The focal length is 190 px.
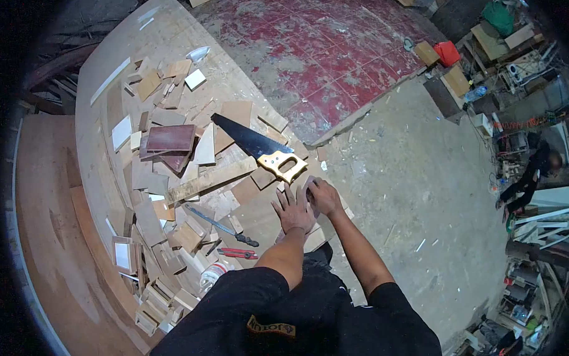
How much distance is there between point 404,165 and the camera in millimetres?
1419

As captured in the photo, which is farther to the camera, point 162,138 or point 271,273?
point 162,138

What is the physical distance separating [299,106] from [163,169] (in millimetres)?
1015

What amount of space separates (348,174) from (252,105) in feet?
3.213

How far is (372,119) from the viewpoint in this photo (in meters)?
1.453

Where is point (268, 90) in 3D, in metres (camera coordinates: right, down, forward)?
(-0.134, -0.673, 1.371)

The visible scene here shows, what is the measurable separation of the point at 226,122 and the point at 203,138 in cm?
10.6

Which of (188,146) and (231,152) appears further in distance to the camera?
(231,152)

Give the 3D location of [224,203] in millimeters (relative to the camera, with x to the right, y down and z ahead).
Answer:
(-222, 93, 685)

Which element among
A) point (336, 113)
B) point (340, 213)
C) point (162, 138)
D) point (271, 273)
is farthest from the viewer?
point (336, 113)

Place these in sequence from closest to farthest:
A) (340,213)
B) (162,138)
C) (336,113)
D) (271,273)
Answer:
(271,273)
(340,213)
(162,138)
(336,113)

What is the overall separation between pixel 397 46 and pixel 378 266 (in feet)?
6.774

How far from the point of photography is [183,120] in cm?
70.9

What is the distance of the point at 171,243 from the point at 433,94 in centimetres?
241.8

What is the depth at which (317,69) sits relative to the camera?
136.4cm

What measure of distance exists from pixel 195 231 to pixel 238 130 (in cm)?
40.2

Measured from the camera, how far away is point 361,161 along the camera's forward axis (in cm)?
142.0

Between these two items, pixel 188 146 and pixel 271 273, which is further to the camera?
pixel 188 146

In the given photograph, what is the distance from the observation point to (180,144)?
0.622 m

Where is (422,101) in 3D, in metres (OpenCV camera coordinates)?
(1.380, -0.814, 1.480)

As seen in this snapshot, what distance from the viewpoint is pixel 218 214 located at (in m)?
0.679

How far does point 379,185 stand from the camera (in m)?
1.416

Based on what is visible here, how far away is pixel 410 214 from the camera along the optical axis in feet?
4.631
